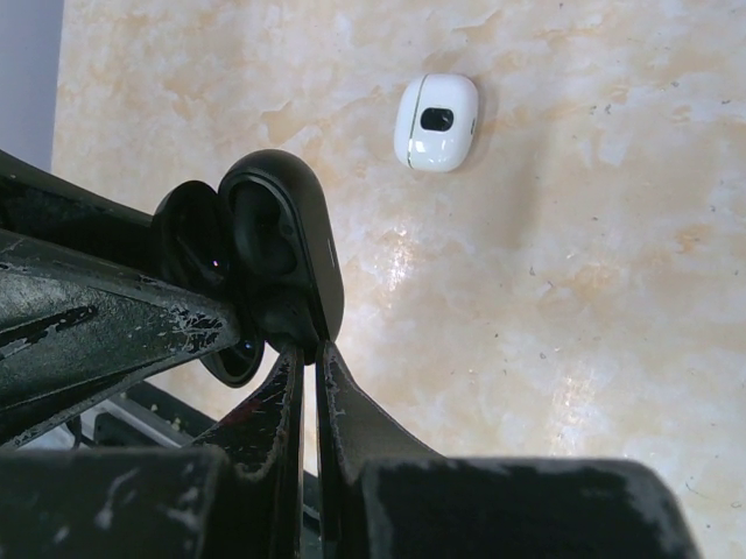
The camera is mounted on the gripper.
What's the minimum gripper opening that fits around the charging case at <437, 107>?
4.4 cm.

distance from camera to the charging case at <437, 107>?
27.4 cm.

